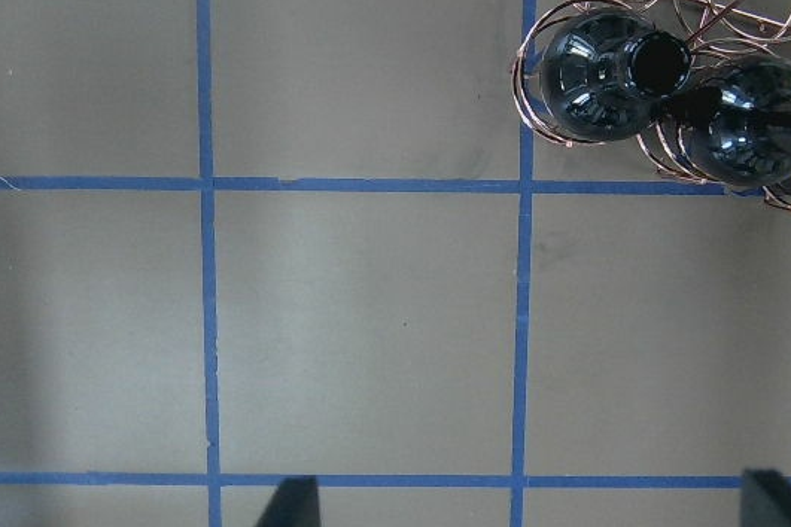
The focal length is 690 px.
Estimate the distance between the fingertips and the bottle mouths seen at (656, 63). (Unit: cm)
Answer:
18.3 centimeters
